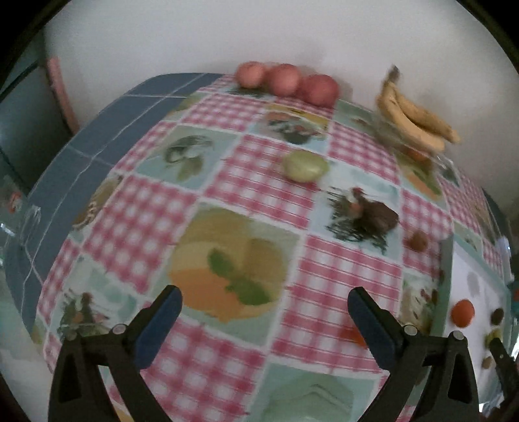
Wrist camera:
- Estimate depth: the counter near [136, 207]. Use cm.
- 20.5 cm.
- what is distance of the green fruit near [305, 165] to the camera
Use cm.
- 20.9 cm.
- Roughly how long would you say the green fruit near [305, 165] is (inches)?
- 2.2 in.
